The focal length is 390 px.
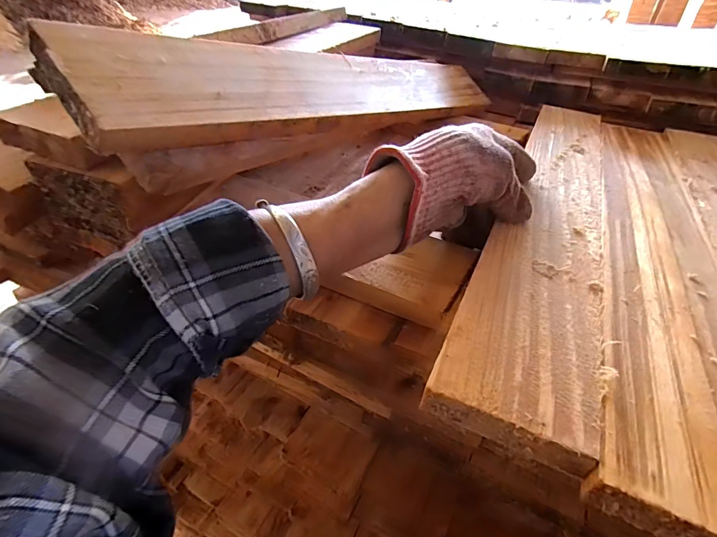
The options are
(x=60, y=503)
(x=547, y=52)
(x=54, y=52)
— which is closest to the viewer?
(x=60, y=503)

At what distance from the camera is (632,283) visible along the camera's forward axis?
23.9 centimetres

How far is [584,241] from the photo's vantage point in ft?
0.897

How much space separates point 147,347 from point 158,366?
0.012 m

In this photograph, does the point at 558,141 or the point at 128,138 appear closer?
the point at 128,138

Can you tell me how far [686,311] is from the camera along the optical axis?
22.2 cm

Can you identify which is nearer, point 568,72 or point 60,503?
point 60,503

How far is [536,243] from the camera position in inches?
10.58

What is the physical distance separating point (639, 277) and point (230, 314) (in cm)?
24.6

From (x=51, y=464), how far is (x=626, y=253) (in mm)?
328

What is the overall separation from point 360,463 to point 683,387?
240 mm

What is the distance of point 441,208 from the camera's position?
0.241 m

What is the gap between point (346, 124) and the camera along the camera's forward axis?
0.337 m

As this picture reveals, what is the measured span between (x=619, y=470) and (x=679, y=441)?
3.5cm

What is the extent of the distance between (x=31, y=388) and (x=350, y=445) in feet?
0.836

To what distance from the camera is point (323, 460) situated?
1.105 ft

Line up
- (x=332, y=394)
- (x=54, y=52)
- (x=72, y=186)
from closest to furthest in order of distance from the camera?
(x=54, y=52) < (x=72, y=186) < (x=332, y=394)

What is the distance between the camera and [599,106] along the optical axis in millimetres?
526

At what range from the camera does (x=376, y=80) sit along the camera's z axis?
392mm

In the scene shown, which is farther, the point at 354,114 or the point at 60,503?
the point at 354,114

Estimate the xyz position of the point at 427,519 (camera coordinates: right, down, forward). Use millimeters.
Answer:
(57, 204, 321)

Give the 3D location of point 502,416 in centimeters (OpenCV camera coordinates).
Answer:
(6.3, 6.4, 16.8)

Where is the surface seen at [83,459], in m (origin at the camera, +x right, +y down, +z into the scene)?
(-0.104, 0.072, 0.154)
